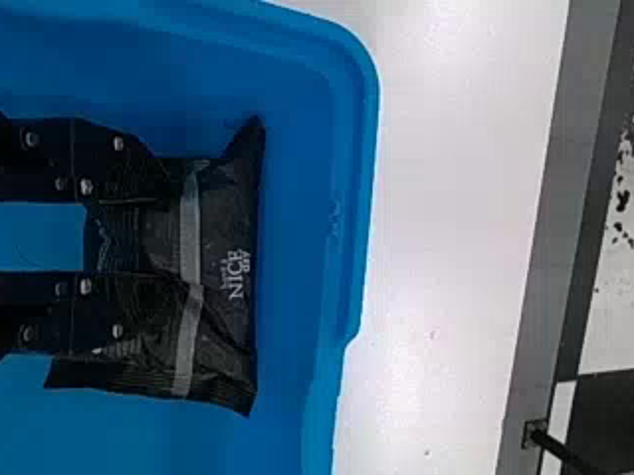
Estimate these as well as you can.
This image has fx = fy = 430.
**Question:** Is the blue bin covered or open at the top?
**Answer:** Open at the top

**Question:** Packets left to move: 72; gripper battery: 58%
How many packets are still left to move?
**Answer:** 72 packets

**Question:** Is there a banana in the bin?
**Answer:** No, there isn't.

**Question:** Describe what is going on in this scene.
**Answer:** Two dark gripper fingers reach in from the left over a dark packet with pale lettering in a blue plastic bin. The bin rests on a white surface, with a grey strip and some black and white areas off to the right.

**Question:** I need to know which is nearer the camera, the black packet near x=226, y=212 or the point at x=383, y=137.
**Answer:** black packet near x=226, y=212

